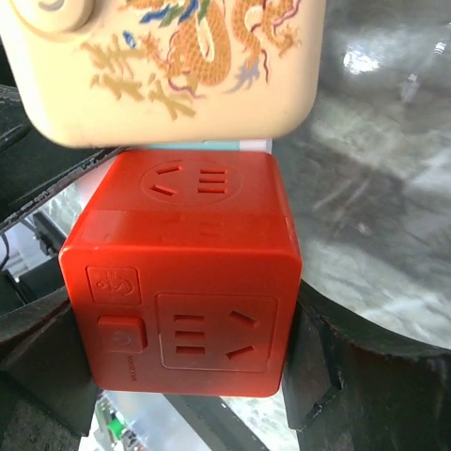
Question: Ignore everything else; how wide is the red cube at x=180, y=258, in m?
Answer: 0.057 metres

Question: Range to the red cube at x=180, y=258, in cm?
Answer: 8.6 centimetres

